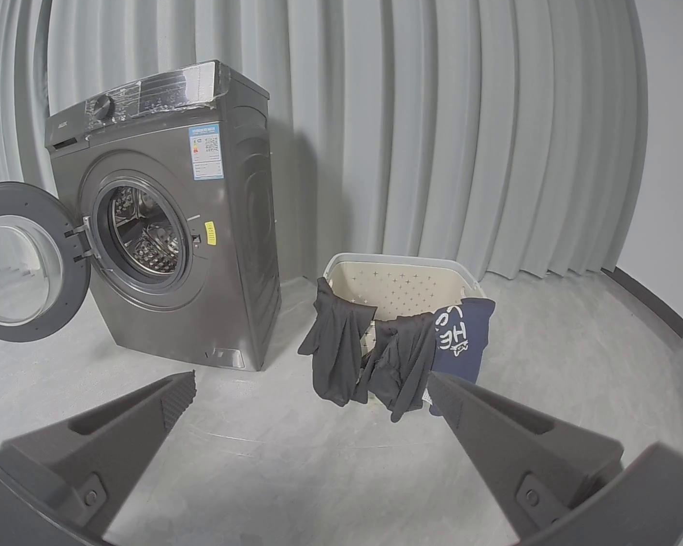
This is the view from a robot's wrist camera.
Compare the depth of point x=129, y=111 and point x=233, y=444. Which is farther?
point x=233, y=444

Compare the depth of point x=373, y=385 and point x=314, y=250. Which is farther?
point x=314, y=250

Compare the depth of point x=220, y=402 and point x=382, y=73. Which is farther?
point x=382, y=73

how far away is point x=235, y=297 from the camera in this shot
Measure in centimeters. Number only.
59

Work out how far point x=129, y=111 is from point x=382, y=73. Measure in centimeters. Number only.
82

